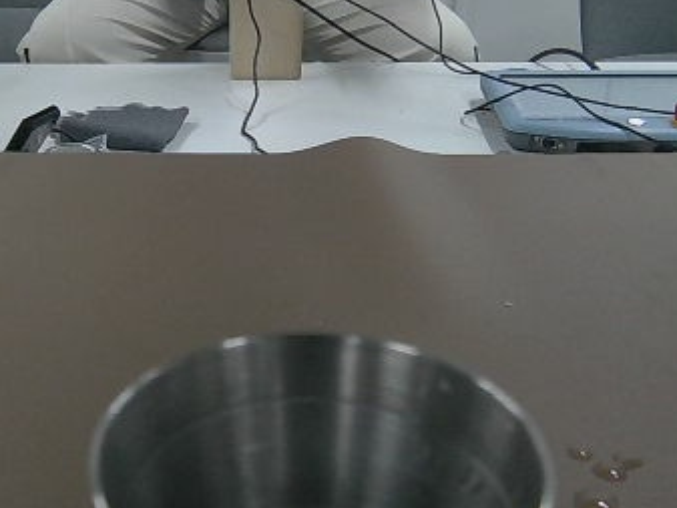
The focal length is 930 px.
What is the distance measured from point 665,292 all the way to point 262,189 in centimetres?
23.0

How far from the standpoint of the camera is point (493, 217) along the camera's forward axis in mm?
539

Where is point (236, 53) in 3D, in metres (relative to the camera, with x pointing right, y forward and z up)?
(-0.131, 1.184, 0.258)

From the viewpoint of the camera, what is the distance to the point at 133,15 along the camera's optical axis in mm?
1373

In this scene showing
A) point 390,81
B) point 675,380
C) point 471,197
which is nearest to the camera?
point 675,380

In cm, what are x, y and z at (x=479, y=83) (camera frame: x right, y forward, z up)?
(17.9, 122.0, 22.0)

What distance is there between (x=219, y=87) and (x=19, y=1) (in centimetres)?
129.2

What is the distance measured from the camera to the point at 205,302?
0.435 meters

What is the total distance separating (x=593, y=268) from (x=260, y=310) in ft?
0.565

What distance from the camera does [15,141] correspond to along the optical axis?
83.6 cm

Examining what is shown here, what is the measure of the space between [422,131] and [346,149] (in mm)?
418

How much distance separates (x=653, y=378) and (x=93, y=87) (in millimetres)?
912

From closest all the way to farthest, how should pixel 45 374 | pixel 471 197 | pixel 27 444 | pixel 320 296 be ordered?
pixel 27 444 → pixel 45 374 → pixel 320 296 → pixel 471 197

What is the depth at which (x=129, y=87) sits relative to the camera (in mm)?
1156

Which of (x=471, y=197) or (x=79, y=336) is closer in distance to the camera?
(x=79, y=336)

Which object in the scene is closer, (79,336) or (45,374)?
(45,374)

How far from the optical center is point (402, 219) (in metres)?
0.531

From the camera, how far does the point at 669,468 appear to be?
342 mm

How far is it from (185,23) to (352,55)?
0.904 feet

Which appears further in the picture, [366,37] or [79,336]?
[366,37]

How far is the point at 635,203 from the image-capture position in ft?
1.858

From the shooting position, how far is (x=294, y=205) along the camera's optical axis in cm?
54.4

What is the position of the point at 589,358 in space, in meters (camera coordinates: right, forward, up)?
(0.103, 0.406, -0.043)
